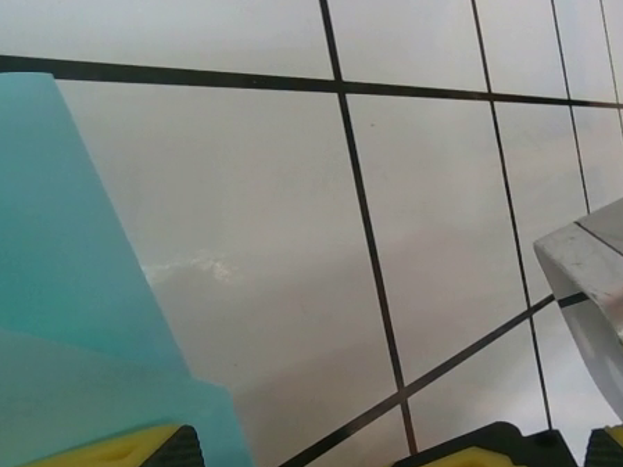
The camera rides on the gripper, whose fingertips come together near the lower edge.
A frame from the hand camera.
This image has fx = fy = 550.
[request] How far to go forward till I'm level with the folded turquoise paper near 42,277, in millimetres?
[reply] 18 mm
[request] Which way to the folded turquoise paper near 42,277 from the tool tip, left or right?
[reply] Left
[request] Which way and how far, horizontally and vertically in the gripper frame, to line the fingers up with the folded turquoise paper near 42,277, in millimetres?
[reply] Left: 64 mm / up: 24 mm
